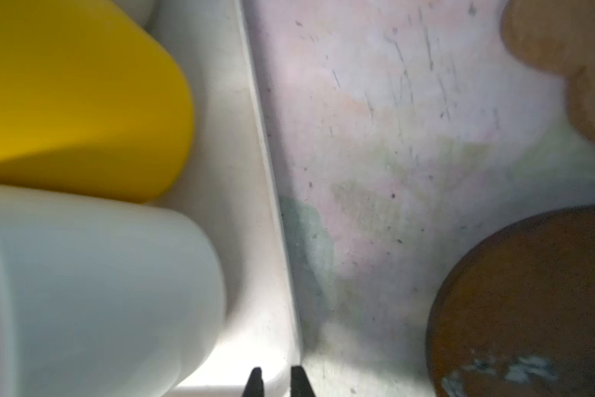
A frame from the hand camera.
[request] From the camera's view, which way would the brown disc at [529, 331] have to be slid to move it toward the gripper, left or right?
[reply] left
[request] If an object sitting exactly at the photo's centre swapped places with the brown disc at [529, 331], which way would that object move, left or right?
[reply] right
